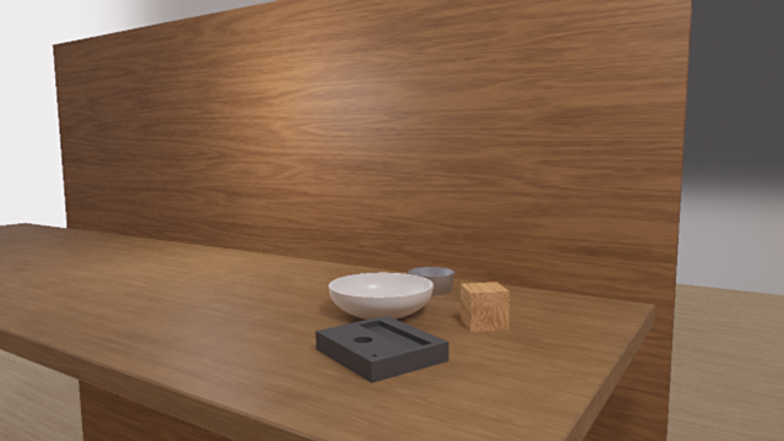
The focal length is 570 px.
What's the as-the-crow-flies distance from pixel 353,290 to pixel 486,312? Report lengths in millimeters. About 218 mm.
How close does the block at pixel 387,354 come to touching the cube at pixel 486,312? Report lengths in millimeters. About 87 mm.
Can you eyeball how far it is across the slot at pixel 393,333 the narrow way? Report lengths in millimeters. About 30 mm.
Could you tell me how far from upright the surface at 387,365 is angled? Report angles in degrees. About 0 deg.
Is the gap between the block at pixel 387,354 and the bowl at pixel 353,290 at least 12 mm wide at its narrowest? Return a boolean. True
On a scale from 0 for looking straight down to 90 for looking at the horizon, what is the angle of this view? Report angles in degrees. About 83 deg.
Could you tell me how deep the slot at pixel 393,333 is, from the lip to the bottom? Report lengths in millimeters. About 7 mm.
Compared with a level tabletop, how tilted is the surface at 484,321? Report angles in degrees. About 90 deg.
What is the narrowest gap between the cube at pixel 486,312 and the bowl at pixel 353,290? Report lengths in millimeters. About 41 mm.
